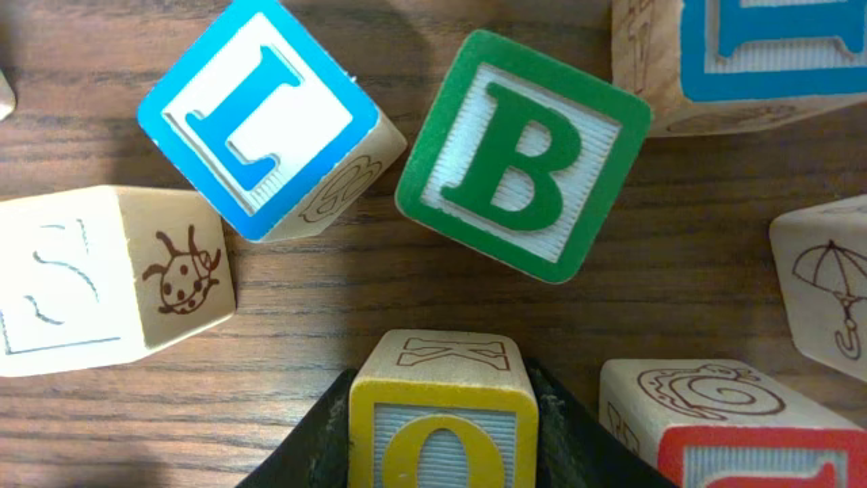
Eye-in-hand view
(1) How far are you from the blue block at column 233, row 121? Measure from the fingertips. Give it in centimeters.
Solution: 6.7 cm away.
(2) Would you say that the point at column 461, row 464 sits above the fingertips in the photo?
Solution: Nope.
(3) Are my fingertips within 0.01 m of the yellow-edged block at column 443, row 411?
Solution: nope
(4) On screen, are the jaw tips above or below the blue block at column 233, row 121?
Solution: The jaw tips appear below the blue block at column 233, row 121 in the 2D image.
